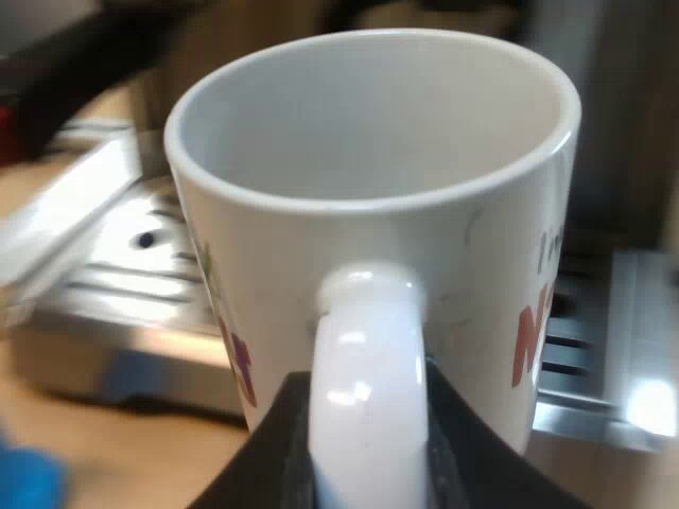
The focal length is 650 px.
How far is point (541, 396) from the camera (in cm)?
26.4
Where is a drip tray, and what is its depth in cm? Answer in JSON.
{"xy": [123, 329], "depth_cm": 31.7}
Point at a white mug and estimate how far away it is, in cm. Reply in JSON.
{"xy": [373, 177], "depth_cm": 17.1}
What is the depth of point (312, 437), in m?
0.086
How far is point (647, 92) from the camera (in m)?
0.287
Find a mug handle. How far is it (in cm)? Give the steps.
Pixel: (368, 432)
Opposite edges: (311, 385), (425, 385)
Size in pixels = 425 − 311 = 114 px
Actual size ≈ 1.6 cm
Distance from the camera = focal length × actual size ÷ size in pixels = 650 × 1.6 ÷ 114 = 9.1 cm
